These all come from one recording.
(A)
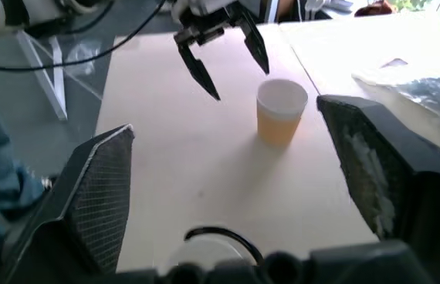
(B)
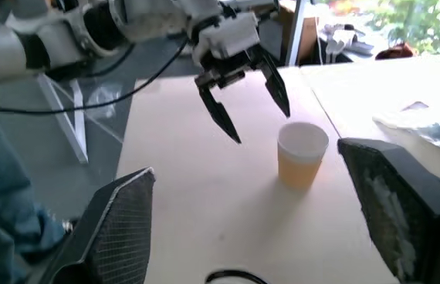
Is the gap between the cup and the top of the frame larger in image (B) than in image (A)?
yes
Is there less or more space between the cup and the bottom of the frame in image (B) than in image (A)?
less
